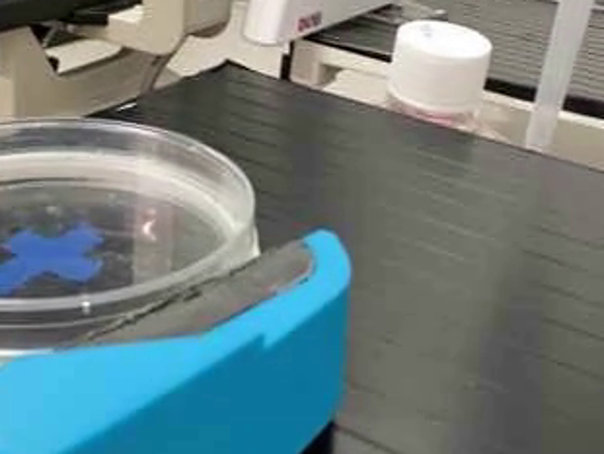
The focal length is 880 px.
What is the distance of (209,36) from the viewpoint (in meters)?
0.417

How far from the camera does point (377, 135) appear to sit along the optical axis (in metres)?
0.327

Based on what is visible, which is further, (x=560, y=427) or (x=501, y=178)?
(x=501, y=178)

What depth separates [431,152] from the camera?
315mm

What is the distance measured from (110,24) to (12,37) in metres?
0.042

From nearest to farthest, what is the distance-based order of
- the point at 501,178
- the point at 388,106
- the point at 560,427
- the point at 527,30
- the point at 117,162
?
the point at 560,427 → the point at 117,162 → the point at 501,178 → the point at 388,106 → the point at 527,30

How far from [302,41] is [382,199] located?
0.611 ft

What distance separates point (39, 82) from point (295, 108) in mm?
136

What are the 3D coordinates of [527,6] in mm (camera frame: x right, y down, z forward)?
(154, -150, 582)

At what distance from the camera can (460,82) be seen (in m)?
0.346

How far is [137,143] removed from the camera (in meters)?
0.251

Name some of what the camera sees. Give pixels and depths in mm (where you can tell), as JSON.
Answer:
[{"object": "white-capped bottle", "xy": [437, 63], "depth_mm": 342}, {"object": "blue cross", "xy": [45, 254]}]

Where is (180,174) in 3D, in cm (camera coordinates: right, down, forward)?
(-3.3, -1.5, 24.3)

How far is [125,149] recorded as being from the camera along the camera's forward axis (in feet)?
0.821

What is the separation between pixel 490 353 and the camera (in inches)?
8.17

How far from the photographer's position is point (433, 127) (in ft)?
1.107

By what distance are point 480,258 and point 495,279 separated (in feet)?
0.036

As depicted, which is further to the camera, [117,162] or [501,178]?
[501,178]
